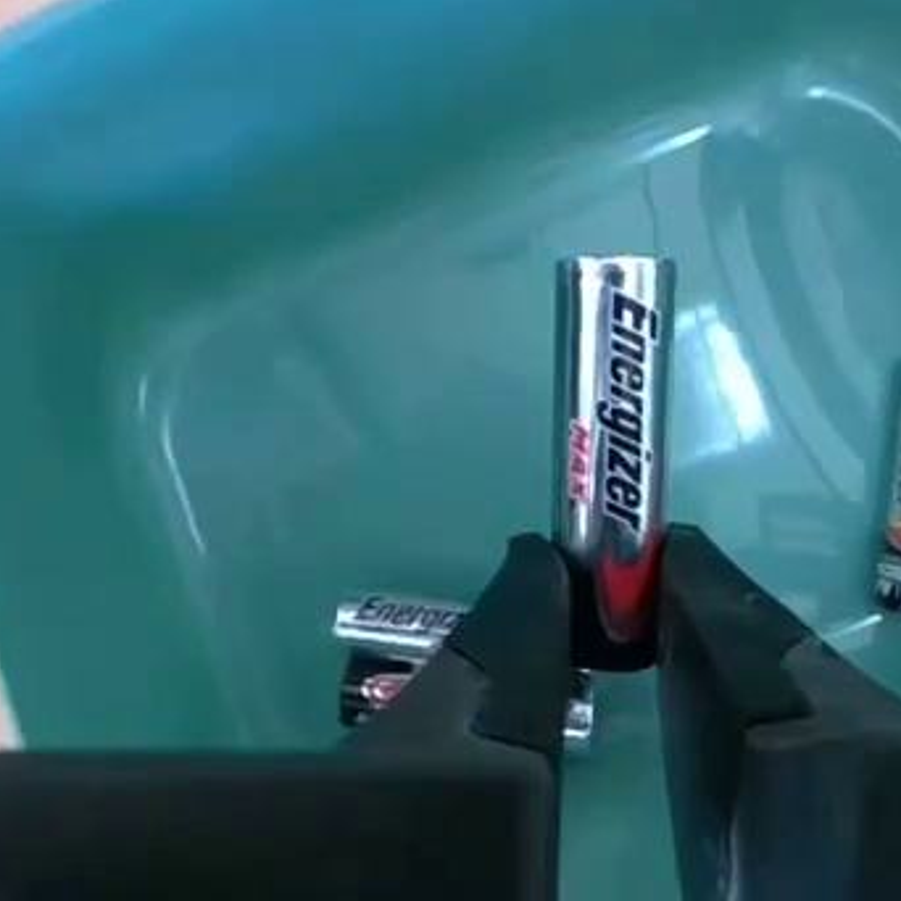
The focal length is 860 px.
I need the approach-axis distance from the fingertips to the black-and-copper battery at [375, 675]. 5.1 cm more.
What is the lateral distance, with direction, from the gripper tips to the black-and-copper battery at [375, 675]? For the black-and-copper battery at [375, 675]: 3.6 cm to the left.
